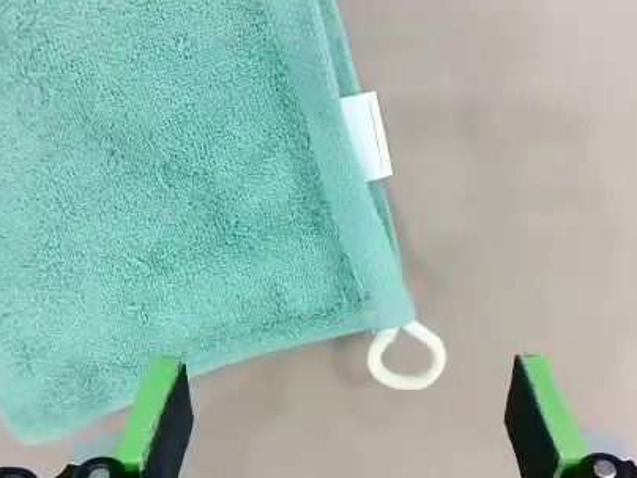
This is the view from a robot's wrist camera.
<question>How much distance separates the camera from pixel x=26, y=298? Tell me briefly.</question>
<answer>The range from the camera to pixel x=26, y=298 is 190 millimeters.</answer>
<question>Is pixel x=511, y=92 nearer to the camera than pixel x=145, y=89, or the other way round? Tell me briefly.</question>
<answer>Of pixel x=511, y=92 and pixel x=145, y=89, the one nearer the lens is pixel x=145, y=89.</answer>
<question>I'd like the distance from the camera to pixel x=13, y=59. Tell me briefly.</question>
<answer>Pixel x=13, y=59 appears at a camera distance of 170 millimeters.</answer>
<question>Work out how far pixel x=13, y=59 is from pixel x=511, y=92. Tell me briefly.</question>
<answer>The vector from pixel x=13, y=59 to pixel x=511, y=92 has a length of 186 millimeters.</answer>
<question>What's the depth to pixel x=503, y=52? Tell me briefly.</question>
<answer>Measured from the camera, pixel x=503, y=52 is 208 millimeters away.</answer>
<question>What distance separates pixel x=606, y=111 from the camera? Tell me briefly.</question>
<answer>In camera coordinates, pixel x=606, y=111 has a depth of 224 millimeters.</answer>
